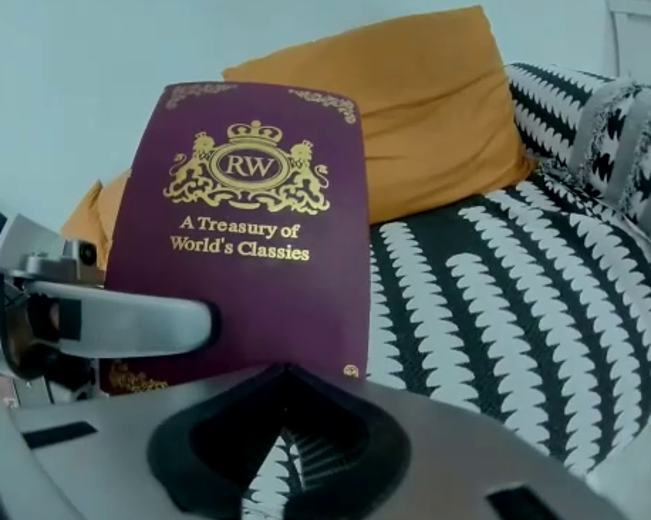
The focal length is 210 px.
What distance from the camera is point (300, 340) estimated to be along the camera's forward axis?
0.302ft

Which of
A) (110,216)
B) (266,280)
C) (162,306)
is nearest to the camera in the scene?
(162,306)

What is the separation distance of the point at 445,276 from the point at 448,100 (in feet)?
0.930

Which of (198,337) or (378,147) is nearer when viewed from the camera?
(198,337)

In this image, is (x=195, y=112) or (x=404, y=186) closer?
(x=195, y=112)

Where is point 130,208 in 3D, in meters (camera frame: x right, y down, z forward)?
(-0.099, -0.028, 0.081)

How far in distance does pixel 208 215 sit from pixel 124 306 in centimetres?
5.6

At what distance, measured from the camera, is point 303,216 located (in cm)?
11.8

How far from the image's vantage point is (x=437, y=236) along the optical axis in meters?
0.309

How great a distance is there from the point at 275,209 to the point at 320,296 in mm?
55

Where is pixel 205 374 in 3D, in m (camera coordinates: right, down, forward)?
(-0.052, 0.052, 0.079)

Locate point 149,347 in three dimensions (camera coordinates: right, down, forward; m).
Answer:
(-0.070, 0.036, 0.066)

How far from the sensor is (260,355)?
0.282ft

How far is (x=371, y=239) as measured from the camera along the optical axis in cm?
35.6

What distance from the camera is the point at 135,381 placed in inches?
2.71

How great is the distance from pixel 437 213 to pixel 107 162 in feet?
3.060

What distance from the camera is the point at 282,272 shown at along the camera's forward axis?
0.315ft

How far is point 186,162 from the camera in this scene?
0.093 meters

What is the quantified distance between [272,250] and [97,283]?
0.146 m

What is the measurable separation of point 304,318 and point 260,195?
0.237 feet

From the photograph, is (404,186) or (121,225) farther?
(404,186)

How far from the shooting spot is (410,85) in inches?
11.22

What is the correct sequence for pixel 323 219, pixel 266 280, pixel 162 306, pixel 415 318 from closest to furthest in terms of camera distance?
pixel 162 306
pixel 266 280
pixel 323 219
pixel 415 318
